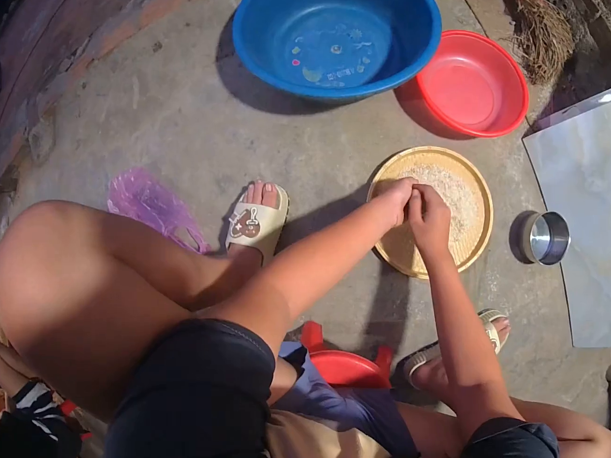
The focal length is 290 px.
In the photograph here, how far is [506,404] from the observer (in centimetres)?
23.6

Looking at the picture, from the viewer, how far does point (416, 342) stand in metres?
0.550

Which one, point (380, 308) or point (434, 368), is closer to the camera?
point (434, 368)

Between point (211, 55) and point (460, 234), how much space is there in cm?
72.1

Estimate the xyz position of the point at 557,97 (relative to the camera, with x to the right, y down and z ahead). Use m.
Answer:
(0.629, -0.354, 0.470)

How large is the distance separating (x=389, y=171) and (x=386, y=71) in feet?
0.795

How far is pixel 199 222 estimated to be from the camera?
2.021ft

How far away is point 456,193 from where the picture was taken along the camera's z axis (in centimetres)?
51.7

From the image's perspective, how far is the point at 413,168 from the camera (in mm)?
546

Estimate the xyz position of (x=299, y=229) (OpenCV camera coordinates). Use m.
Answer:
(-0.013, 0.001, 0.586)

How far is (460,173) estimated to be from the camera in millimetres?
539

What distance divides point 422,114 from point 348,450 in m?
0.604

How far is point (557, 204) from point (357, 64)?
0.561 m

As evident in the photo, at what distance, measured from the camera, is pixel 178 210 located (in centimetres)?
60.1

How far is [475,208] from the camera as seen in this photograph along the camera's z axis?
20.69 inches

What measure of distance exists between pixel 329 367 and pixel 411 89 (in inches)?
23.19

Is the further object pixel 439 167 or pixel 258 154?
pixel 258 154

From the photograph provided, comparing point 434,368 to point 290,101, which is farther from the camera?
point 290,101

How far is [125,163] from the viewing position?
640mm

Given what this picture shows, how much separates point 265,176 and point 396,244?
0.302 metres

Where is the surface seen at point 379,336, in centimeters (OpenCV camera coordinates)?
(14.9, 22.9, 56.6)
